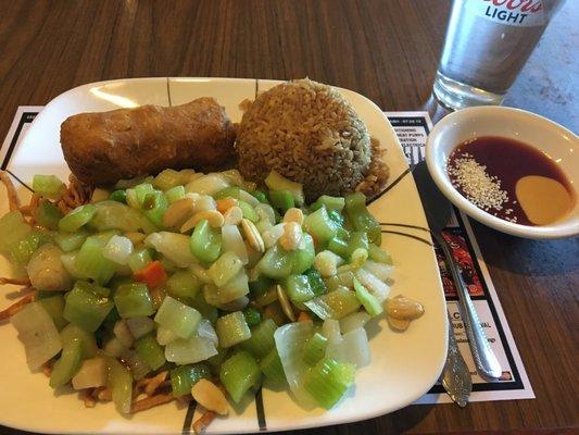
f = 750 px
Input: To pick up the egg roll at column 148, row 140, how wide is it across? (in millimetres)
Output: About 41 mm, judging by the image.
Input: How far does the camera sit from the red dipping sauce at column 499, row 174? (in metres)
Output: Roughly 0.503 m from the viewpoint.
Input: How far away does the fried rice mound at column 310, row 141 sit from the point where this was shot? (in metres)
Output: 0.460 m or so.
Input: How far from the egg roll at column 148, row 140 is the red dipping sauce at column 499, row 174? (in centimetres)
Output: About 23.1 cm, straight-line.
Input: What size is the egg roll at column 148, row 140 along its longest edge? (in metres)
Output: Around 0.106 m long.
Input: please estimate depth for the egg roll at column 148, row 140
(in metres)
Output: Close to 0.459 m.
